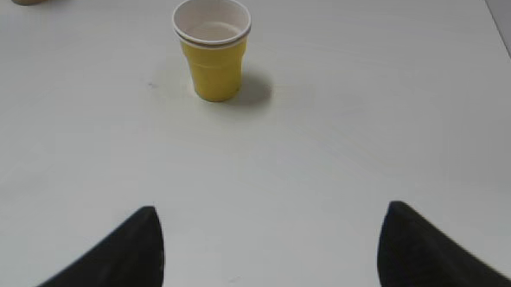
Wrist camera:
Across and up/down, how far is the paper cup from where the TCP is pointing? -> The offset is 54 millimetres left and 14 millimetres up.
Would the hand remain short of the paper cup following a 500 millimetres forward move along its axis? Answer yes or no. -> no
